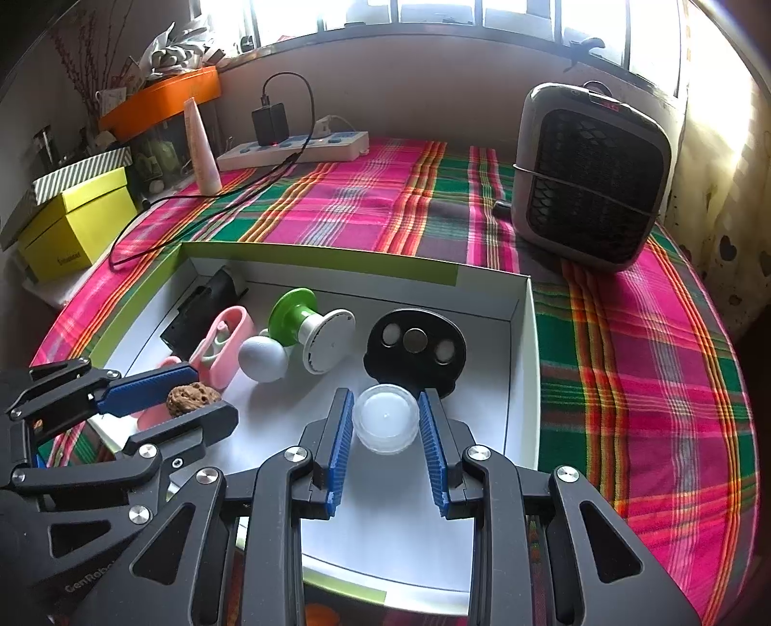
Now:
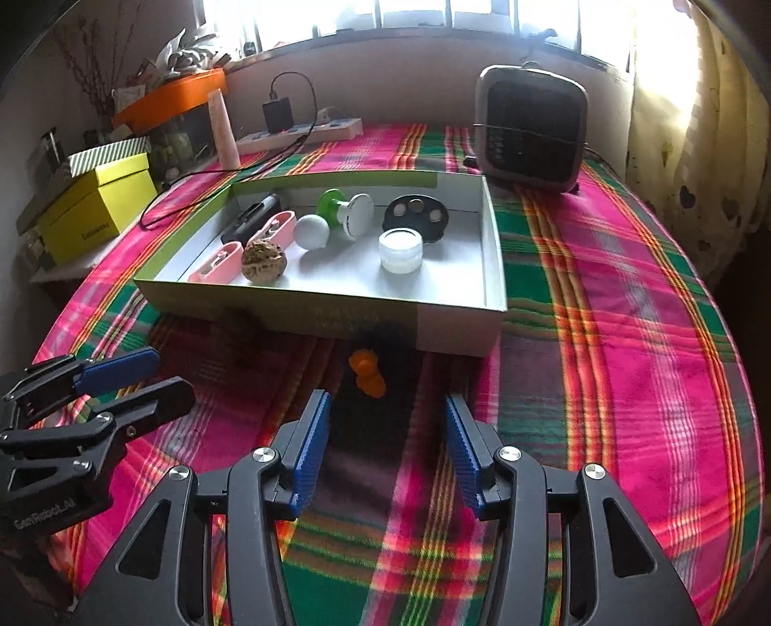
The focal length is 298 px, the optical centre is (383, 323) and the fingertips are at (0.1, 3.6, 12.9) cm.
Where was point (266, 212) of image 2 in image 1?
[213, 304]
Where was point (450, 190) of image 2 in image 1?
[475, 291]
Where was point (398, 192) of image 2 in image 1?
[394, 297]
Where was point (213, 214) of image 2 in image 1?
[162, 284]
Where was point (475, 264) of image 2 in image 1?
[495, 439]
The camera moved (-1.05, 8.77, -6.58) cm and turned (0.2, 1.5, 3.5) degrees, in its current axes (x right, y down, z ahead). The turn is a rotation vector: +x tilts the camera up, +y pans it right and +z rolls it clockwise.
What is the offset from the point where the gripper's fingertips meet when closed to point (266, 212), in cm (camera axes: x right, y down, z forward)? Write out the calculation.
Match in image 1: (213, 304)
Lens distortion: too large to triangulate
Depth by eye ~ 22.3 cm
Right of the camera ~ -9.7 cm
Down from the camera ~ -9.3 cm
Offset = (right, down, depth) - fingertips = (-9.7, -9.3, 22.3) - (0.1, 3.6, 12.9) = (-9.8, -12.9, 9.4) cm
Between the fingers? no
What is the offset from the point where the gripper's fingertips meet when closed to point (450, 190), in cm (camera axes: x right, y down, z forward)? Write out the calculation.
Match in image 1: (475, 291)
Lens distortion: too large to triangulate
Depth by eye ~ 21.7 cm
Right of the camera ~ 5.4 cm
Down from the camera ~ -10.6 cm
Offset = (right, down, depth) - fingertips = (5.4, -10.6, 21.7) - (0.1, 3.6, 12.9) = (5.3, -14.2, 8.8) cm
Between the fingers? no
